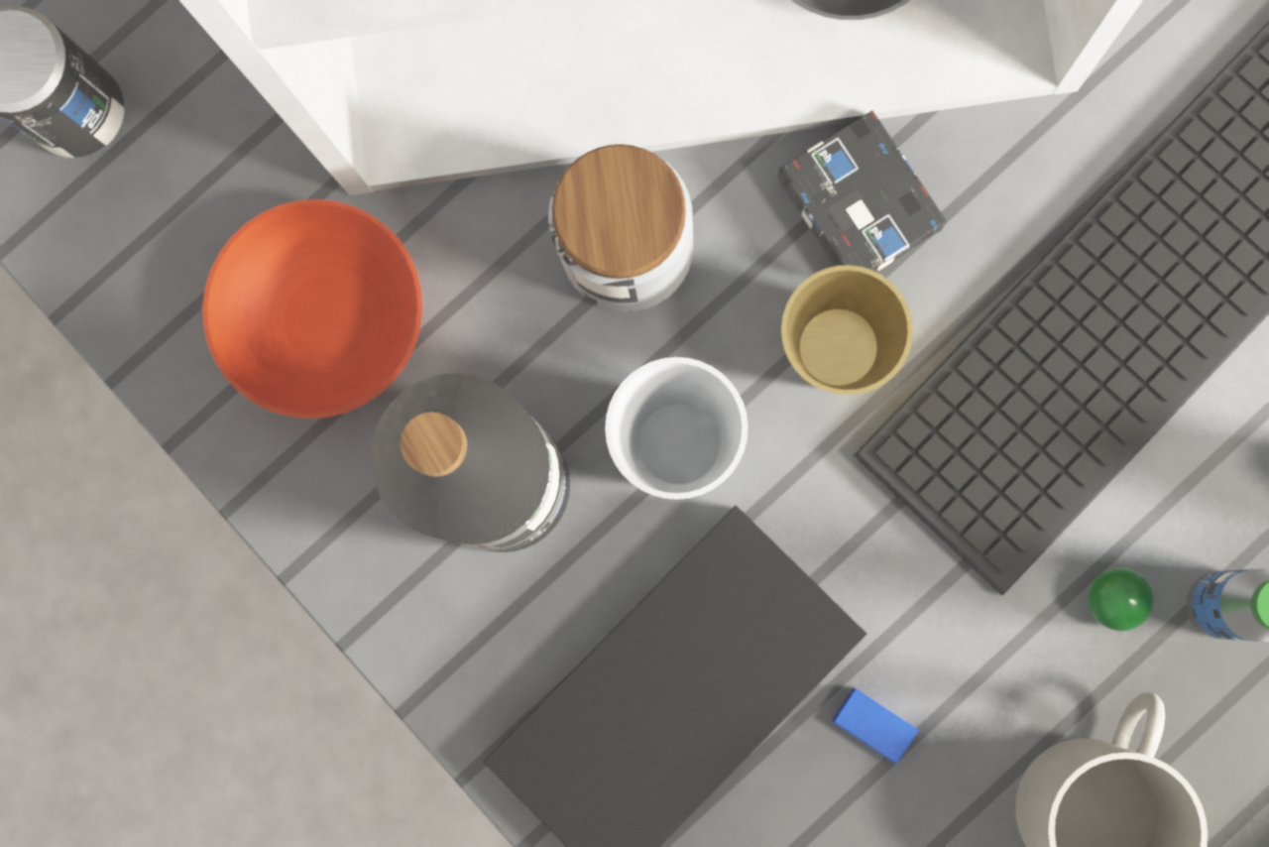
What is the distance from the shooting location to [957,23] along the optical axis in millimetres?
1190

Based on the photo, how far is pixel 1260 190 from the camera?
3.839 feet

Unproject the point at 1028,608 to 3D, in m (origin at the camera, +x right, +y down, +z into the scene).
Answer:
(0.253, 0.119, 1.167)

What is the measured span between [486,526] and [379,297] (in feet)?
0.983

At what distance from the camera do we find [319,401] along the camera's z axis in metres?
1.174

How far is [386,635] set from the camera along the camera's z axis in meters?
1.181

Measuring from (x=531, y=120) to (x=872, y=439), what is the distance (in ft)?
1.001

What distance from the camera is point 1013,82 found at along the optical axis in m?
1.185

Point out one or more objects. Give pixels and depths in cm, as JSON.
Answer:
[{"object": "box", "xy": [676, 693], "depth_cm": 113.5}, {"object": "keyboard", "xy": [1095, 338], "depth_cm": 116.8}]

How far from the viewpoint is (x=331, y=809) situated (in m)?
2.049

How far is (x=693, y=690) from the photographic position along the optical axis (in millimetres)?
1135

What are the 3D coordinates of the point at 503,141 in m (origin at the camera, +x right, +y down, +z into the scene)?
(-0.086, -0.185, 1.194)

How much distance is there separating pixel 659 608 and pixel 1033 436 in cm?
26.2

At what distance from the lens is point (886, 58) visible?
119.0 centimetres

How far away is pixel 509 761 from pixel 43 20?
53.6 cm
